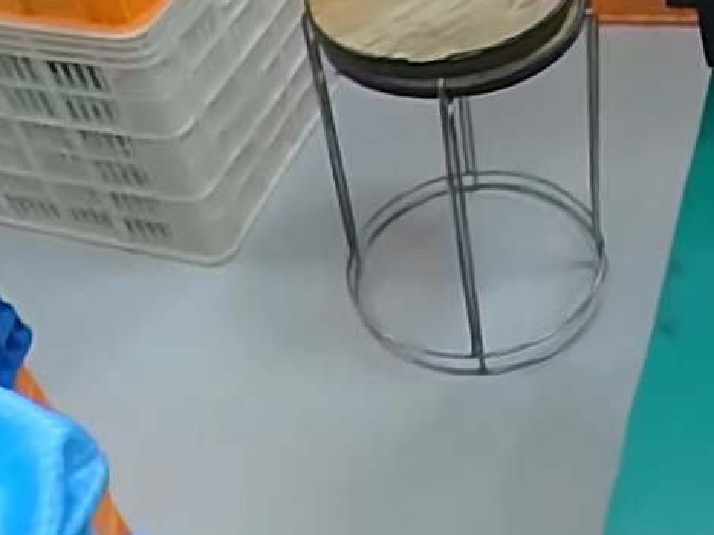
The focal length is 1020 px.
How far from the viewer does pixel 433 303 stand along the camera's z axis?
152.3 centimetres

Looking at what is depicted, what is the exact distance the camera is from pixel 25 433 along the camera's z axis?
31.2 cm

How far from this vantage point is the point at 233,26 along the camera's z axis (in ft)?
4.738

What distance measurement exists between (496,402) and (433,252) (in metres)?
0.279

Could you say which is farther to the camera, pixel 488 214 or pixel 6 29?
pixel 488 214

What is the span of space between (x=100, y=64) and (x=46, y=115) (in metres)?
0.161

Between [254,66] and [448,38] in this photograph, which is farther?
[254,66]

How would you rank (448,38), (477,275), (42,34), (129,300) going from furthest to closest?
1. (129,300)
2. (477,275)
3. (42,34)
4. (448,38)

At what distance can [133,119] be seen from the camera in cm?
132.6

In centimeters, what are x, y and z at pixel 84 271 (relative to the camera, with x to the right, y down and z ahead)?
(-42.3, 0.6, 162.4)

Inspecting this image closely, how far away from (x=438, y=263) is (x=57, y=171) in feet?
1.833

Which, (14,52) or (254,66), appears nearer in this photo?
(14,52)

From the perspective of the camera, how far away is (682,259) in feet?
1.409

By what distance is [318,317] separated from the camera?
1486mm

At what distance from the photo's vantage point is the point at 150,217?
145.6cm

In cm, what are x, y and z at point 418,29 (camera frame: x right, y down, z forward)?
(6.4, -24.8, 107.0)

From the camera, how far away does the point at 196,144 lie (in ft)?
4.525

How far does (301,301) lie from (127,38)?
0.453m

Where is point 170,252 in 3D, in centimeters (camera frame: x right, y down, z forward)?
(-27.3, -2.1, 152.2)

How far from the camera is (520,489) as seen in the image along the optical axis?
4.593ft

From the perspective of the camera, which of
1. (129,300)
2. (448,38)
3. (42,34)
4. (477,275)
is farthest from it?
(129,300)

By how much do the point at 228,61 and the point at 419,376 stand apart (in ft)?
1.687

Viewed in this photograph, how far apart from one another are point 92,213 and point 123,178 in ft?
0.414
